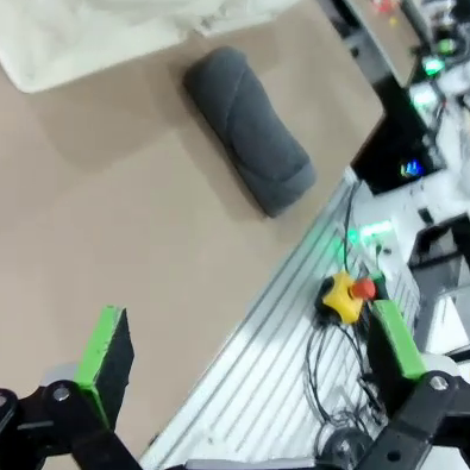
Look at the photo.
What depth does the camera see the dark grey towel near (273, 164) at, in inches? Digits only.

20.0

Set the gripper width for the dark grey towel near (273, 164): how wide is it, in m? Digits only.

0.070

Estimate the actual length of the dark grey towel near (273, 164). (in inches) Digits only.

8.0

